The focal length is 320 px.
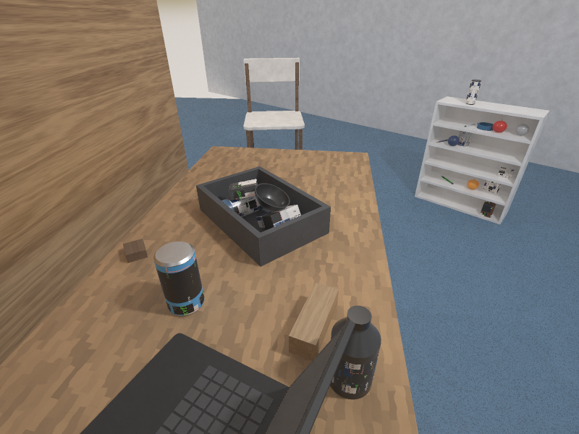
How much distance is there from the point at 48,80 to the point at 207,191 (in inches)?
15.88

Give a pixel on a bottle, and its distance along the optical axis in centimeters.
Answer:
(357, 355), 40.2 centimeters

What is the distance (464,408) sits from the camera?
3.605 feet

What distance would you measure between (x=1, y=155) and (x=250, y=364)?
0.598 meters

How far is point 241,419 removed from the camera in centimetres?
41.9

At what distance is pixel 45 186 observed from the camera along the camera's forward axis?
704 mm

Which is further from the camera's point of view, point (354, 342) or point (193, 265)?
point (193, 265)

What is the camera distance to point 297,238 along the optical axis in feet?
2.381

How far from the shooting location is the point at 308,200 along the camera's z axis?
0.789 meters

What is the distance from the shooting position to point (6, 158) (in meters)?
0.617

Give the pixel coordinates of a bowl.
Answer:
(271, 197)

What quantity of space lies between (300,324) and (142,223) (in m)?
0.535

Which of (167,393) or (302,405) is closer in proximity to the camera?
(302,405)

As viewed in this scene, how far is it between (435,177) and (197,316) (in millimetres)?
2135

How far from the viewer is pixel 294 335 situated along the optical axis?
1.621 feet

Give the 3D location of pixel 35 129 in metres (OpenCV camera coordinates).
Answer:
(-0.527, -0.183, 0.673)

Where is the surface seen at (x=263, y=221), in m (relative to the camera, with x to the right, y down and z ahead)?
(-0.064, 0.011, 0.781)

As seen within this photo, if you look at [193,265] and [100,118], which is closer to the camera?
[193,265]

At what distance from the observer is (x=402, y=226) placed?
2034mm

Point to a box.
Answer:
(278, 216)
